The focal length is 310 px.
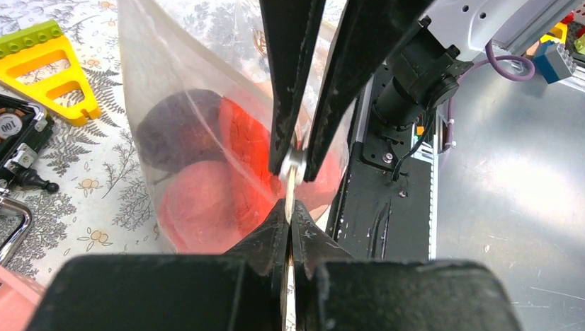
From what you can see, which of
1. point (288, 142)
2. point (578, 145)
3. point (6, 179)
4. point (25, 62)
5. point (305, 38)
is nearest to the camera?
point (305, 38)

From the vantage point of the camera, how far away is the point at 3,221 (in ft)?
0.972

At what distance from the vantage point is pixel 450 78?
0.346 m

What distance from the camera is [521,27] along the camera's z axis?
1.970 feet

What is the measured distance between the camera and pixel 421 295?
0.031 metres

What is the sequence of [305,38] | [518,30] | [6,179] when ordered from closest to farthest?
[305,38], [6,179], [518,30]

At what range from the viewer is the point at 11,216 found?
0.983ft

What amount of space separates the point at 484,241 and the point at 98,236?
466 mm

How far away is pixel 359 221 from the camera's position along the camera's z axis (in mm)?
379

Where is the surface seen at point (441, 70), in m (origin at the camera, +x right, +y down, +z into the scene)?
(0.164, -0.105, 0.332)

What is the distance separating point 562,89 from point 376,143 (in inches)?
18.98

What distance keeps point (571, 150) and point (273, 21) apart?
668 millimetres

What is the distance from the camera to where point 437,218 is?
403 millimetres

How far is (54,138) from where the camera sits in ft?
1.133

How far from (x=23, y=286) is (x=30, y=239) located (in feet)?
0.362

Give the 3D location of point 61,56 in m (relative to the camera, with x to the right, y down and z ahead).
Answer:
(-0.298, -0.140, 0.392)

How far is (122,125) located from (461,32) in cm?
39.6

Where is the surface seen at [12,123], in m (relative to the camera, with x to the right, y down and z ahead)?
(-0.294, -0.044, 0.319)

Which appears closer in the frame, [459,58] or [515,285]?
[459,58]

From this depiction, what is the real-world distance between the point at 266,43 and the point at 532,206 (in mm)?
526

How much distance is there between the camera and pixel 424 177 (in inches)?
16.85

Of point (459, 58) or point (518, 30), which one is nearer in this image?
point (459, 58)

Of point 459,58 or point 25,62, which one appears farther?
point 25,62
